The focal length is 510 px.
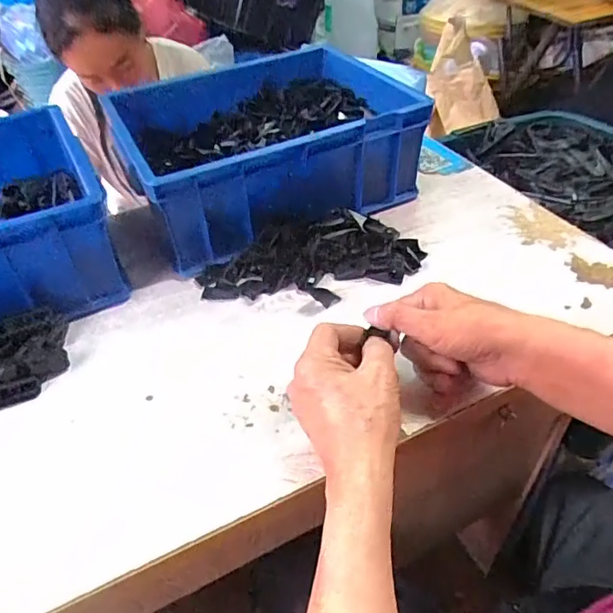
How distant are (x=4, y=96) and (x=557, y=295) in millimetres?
1982

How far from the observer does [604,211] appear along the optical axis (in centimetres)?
71.9

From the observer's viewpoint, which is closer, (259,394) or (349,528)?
(349,528)

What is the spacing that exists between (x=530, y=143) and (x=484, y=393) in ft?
1.917

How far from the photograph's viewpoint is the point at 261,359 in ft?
1.566

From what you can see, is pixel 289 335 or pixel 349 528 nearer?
pixel 349 528

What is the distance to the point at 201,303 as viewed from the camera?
540 millimetres

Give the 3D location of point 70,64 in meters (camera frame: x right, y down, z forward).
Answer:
(-0.447, -0.458, 0.943)

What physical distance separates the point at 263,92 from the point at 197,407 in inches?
19.12

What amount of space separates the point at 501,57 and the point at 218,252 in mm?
1903

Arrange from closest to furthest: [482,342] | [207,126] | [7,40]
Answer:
[482,342] < [207,126] < [7,40]

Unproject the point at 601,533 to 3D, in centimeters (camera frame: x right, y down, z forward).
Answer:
(34.6, 26.6, 60.5)

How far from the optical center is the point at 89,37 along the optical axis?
90.7 centimetres

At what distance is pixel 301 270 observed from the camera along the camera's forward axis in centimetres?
55.1

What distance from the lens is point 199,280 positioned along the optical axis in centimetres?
56.6

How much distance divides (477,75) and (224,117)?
106.1 centimetres

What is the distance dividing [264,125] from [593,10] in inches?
43.70

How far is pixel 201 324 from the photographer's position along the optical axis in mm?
520

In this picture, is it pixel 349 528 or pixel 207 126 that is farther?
pixel 207 126

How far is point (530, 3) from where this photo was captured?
1.378m

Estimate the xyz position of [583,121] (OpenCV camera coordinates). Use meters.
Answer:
(0.506, -0.339, 0.928)

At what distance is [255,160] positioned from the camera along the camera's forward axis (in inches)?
20.14

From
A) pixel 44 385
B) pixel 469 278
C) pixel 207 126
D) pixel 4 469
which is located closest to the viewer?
pixel 4 469
